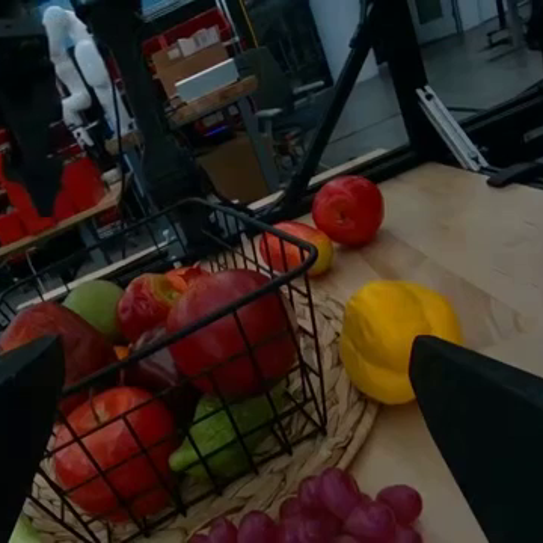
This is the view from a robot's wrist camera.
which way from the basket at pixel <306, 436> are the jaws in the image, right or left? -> Left
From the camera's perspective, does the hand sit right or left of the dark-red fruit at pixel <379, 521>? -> Left
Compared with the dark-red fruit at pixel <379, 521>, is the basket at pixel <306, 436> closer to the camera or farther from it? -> Farther
